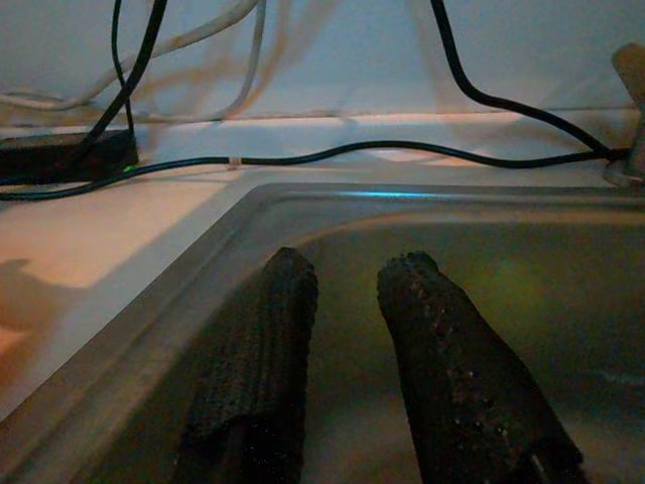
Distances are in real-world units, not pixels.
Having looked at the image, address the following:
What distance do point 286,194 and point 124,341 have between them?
156 millimetres

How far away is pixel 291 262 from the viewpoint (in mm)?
96

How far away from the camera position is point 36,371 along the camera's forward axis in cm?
15.3

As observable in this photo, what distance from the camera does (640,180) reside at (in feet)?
0.821

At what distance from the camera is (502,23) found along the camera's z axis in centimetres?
27.5

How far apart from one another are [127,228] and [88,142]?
0.127 metres

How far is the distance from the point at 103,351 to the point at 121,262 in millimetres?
79

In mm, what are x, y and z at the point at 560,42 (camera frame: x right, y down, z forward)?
(162, -131, 274)

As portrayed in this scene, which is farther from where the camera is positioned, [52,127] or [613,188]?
[52,127]

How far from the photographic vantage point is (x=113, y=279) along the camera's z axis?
21.1 cm

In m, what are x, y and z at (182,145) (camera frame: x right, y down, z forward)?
(-0.126, -0.083, 0.370)

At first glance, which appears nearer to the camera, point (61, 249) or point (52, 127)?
point (61, 249)

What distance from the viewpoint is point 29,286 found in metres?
0.208

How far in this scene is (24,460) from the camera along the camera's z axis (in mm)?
121

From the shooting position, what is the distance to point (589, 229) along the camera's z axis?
0.234 m

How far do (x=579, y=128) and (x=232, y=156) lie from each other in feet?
0.876

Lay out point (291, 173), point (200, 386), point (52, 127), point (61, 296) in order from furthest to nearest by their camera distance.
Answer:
point (52, 127) > point (291, 173) > point (61, 296) > point (200, 386)

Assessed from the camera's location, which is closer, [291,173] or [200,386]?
[200,386]

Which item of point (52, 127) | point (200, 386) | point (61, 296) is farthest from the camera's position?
point (52, 127)

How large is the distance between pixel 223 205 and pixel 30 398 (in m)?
0.171

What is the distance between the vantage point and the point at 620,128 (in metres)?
0.282

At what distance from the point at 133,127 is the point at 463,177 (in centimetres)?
28.9

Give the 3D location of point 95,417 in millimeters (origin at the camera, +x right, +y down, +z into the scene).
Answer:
(-75, 60, 134)
